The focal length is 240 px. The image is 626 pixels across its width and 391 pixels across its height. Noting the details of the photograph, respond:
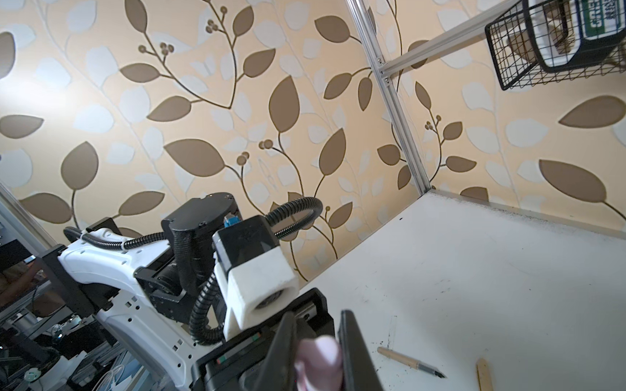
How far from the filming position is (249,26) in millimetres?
665

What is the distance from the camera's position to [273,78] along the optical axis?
0.708 metres

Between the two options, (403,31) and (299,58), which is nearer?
(403,31)

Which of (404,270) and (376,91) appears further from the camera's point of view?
(376,91)

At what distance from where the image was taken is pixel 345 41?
751 millimetres

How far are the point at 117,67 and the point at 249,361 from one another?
2.404 feet

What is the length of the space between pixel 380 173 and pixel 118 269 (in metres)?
0.761

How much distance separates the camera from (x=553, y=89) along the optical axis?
0.426m

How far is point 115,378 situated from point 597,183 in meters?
1.339

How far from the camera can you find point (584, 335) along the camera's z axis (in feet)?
1.133

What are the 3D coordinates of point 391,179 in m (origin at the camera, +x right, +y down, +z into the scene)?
(0.288, -0.055, 0.888)

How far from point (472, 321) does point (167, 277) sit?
49.1 centimetres

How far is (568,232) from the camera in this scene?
0.478 meters

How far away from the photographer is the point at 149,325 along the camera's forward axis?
41.8 cm

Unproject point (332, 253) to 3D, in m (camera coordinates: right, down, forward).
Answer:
(0.071, 0.193, 0.869)

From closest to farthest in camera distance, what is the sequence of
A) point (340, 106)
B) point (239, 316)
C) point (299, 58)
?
point (239, 316) < point (299, 58) < point (340, 106)

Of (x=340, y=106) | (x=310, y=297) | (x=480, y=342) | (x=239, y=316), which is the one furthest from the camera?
(x=340, y=106)

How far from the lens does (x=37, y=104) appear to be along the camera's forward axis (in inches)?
22.15

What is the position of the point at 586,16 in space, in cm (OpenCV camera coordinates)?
(28.1, -17.3, 23.9)

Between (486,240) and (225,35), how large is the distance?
2.698 feet

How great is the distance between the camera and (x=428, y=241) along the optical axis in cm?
65.5

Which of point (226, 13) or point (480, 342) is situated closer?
point (480, 342)

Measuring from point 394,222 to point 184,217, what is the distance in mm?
699
